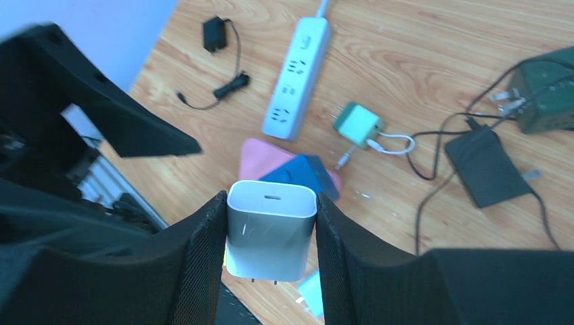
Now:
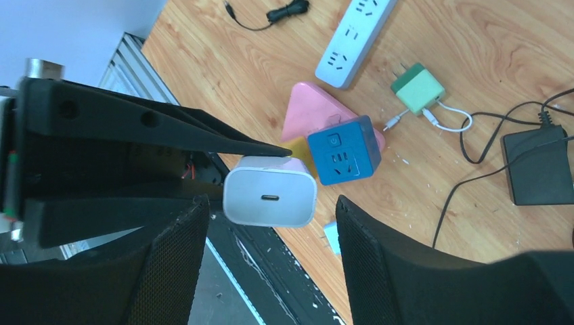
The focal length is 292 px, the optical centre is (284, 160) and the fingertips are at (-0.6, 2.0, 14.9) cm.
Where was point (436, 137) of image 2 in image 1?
[387, 165]
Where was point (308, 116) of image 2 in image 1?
[262, 170]
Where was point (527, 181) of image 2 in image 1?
[480, 181]
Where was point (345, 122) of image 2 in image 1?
[293, 159]
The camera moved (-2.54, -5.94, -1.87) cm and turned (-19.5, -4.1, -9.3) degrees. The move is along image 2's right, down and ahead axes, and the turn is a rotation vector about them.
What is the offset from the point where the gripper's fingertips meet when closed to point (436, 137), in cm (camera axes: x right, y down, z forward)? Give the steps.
Same point in image 1: (387, 165)
Lens distortion: small
With the camera's turn undone = (387, 165) rotated by (19.5, 4.1, 9.3) degrees = (423, 82)
Parallax in y = 82 - 137 = -55 px
Pixels from centre = 82 - 160 = -78 px
Depth = (focal length * move down - pixels from centre * move ahead) / parallax = (292 * (-5.94) - (-78) * (-1.87)) / (-55) = (-1734.48 - 145.86) / (-55) = -1880.34 / (-55) = 34.2 cm
Right of the camera = (x - centre x) * depth / focal length = (436 - 284) * 34.2 / 292 = 17.8 cm
Down from the camera = (y - centre y) * depth / focal length = (137 - 160) * 34.2 / 292 = -2.7 cm
Offset = (right, down, depth) - fingertips = (17.8, -2.7, 34.2) - (-0.6, 2.0, 14.9) = (18.4, -4.7, 19.3) cm
Between the fingers? no
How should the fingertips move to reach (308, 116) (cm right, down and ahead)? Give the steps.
Same point in image 1: (262, 170)
Lens distortion: small
With the camera's turn undone = (262, 170) rotated by (19.5, 4.1, 9.3) degrees = (289, 66)
Parallax in y = 66 - 116 = -50 px
Pixels from centre = 66 - 160 = -94 px
Depth = (focal length * move down - pixels from centre * move ahead) / parallax = (292 * (-5.94) - (-94) * (-1.87)) / (-50) = (-1734.48 - 175.78) / (-50) = -1910.26 / (-50) = 38.2 cm
Right of the camera = (x - centre x) * depth / focal length = (308 - 284) * 38.2 / 292 = 3.1 cm
Down from the camera = (y - centre y) * depth / focal length = (116 - 160) * 38.2 / 292 = -5.8 cm
Offset = (right, down, depth) - fingertips = (3.1, -5.8, 38.2) - (-0.6, 2.0, 14.9) = (3.7, -7.8, 23.3) cm
Between the fingers? no
